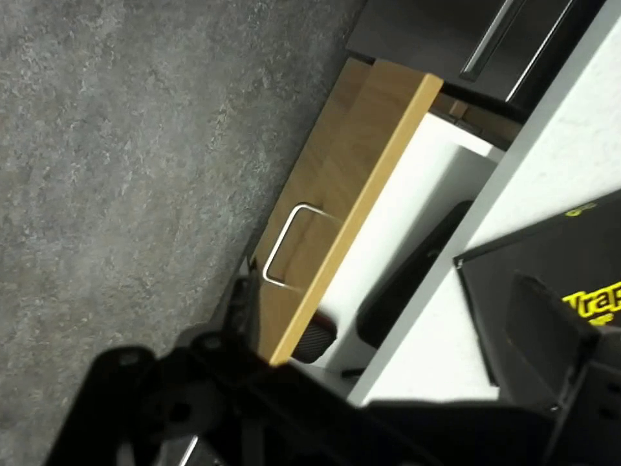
Query: Work out how far the drawer seen at (373, 142) is from the spot at pixel (53, 110). Answer in cm. Round it.
Result: 101
Query: depth of the spot at pixel (82, 249)
Answer in cm. Round it.
Result: 132
Query: How far is the drawer seen at (373, 142) from me, looking through this camera? Answer in cm. Round it.
Result: 47
Query: depth from camera for the spot at pixel (281, 283)
Answer in cm. Round it.
Result: 55
Query: Kindly provide the distance between the spot at pixel (193, 247) and the spot at pixel (15, 116). Answer in cm. Round it.
Result: 56
Query: From the camera's point of view, how much farther is the spot at pixel (193, 247) than the spot at pixel (367, 435)? Answer in cm. Round it.
Result: 128
Query: Would you say the spot at pixel (53, 110) lies more than 260 centimeters from where the camera is? Yes or no?
Result: No.
Query: Next, the distance between the spot at pixel (82, 249) and the spot at pixel (367, 435). Answer in cm. Round it.
Result: 140
